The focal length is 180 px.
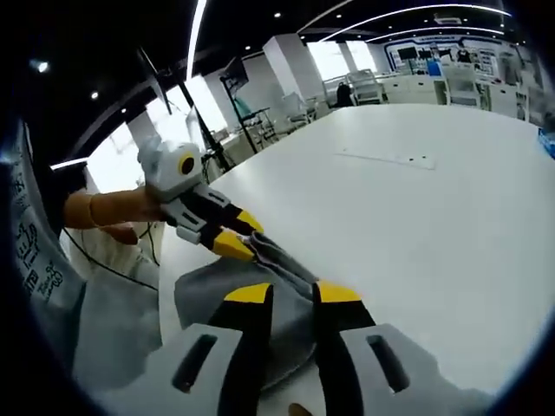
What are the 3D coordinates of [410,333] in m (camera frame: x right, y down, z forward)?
(0.117, 0.124, 0.109)

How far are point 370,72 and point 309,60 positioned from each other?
2452 millimetres

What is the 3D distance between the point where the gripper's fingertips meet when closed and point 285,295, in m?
0.063

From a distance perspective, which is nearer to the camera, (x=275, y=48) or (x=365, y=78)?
(x=365, y=78)

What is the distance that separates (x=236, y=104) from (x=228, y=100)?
10.350ft

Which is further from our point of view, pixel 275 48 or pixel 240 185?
pixel 275 48

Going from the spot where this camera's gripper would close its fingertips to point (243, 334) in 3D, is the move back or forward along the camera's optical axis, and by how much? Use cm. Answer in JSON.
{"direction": "back", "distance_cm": 7.2}

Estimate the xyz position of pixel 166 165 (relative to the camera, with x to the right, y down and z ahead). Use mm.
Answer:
(-143, -43, 180)

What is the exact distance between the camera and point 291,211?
355 mm

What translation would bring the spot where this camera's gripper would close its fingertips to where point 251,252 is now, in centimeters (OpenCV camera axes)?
(-5.5, 0.6, 8.6)

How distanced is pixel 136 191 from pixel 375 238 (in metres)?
0.347

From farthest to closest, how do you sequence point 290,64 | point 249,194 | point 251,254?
point 290,64 → point 249,194 → point 251,254

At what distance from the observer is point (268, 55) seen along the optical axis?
12.007 feet

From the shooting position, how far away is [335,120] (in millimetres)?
821

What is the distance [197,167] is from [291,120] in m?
3.357

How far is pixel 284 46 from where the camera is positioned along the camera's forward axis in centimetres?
329.0

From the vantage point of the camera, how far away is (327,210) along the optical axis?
31.3 cm

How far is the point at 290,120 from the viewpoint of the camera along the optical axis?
10.513ft

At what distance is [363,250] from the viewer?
0.713ft

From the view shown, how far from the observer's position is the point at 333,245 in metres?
0.246

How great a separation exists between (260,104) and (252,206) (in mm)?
4956

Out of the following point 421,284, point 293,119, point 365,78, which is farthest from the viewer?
point 293,119

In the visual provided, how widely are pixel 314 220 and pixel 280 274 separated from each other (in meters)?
0.131

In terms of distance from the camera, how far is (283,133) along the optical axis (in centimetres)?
310.4

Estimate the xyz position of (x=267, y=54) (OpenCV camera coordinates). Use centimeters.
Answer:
(-50.7, -390.9, 364.4)

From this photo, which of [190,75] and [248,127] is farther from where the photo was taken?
[190,75]

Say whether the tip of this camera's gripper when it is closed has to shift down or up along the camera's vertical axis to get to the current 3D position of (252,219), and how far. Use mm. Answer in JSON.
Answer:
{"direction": "up", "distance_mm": 31}
